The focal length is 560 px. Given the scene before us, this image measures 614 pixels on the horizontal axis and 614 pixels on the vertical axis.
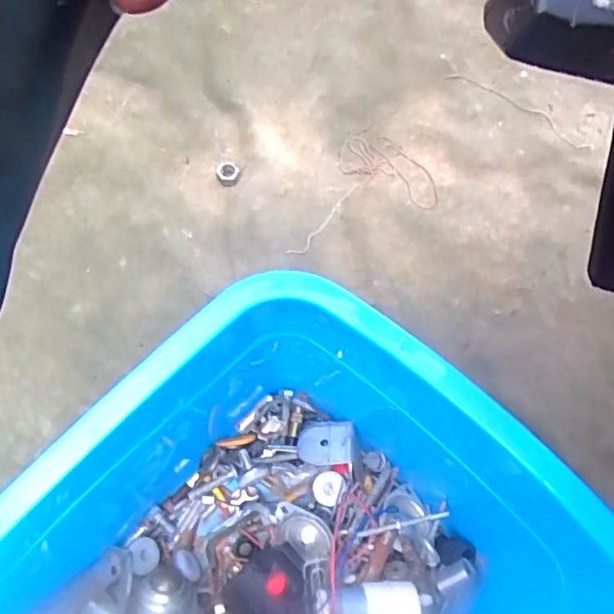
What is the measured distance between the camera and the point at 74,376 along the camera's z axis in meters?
0.495

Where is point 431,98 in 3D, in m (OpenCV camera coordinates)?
(0.132, -0.222, 0.597)

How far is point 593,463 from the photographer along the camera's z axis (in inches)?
19.19

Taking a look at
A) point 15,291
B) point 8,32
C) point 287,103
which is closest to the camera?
point 8,32

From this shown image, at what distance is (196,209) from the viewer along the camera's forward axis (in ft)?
1.796

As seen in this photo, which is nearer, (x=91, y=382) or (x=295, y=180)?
(x=91, y=382)

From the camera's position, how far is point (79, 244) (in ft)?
1.722

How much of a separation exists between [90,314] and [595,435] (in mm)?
467

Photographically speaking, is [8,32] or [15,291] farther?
[15,291]

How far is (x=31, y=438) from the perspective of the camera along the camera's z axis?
474 mm

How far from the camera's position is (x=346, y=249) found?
1.787 ft

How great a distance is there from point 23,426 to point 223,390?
6.93 inches

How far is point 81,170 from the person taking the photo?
0.555 m

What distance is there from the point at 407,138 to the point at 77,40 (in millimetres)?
418

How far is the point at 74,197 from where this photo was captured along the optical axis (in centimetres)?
54.4

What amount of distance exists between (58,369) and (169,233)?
159 millimetres

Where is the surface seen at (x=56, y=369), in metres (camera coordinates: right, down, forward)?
(-0.222, 0.056, 0.497)

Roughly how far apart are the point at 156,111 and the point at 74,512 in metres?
0.386

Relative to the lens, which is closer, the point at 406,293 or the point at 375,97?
the point at 406,293

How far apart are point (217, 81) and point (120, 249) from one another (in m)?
0.211

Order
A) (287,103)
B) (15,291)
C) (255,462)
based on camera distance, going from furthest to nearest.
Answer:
1. (287,103)
2. (15,291)
3. (255,462)

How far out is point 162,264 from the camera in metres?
0.531

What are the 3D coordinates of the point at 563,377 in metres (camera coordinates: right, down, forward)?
(0.237, 0.065, 0.516)
